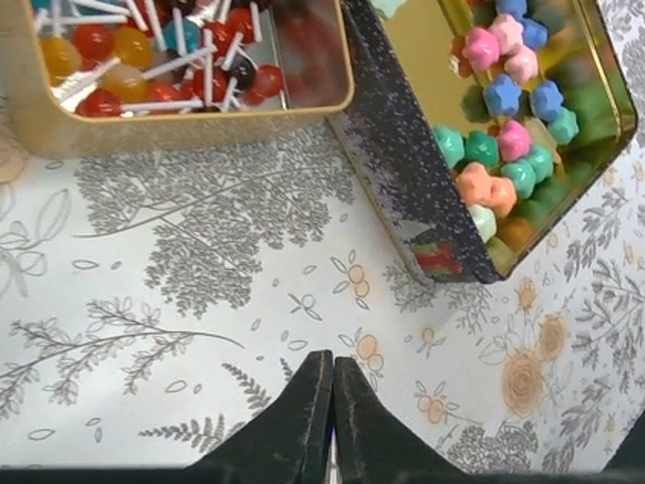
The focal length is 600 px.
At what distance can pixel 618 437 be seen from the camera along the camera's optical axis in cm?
42.3

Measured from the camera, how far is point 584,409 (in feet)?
1.315

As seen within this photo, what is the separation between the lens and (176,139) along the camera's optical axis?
230 mm

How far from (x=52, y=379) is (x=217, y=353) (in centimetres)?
6.5

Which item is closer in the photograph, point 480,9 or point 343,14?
point 343,14

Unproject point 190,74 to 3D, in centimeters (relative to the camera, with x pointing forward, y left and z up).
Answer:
(24.5, 5.2, 6.6)

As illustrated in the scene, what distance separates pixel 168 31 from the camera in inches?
9.36

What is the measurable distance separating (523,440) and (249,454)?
322 millimetres

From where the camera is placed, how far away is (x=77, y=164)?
0.227m

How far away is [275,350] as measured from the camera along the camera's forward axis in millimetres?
266

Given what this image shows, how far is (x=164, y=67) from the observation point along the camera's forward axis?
0.230 metres

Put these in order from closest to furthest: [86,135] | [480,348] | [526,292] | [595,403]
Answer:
[86,135]
[480,348]
[526,292]
[595,403]

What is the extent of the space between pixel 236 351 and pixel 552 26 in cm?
27.8

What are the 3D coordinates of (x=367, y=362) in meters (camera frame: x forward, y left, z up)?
(0.295, -0.023, -0.060)

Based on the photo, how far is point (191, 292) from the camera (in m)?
0.246

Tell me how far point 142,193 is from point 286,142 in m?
0.073

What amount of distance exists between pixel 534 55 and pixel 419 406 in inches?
8.62

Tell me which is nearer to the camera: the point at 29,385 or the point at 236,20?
the point at 29,385

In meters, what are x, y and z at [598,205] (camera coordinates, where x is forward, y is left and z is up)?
(0.431, -0.200, 0.026)

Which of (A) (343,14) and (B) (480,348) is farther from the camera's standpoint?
(B) (480,348)

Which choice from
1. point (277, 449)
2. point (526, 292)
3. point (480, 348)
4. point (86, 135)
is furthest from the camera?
point (526, 292)

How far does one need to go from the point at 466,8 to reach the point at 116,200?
0.235 meters

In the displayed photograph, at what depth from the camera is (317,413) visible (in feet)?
0.332
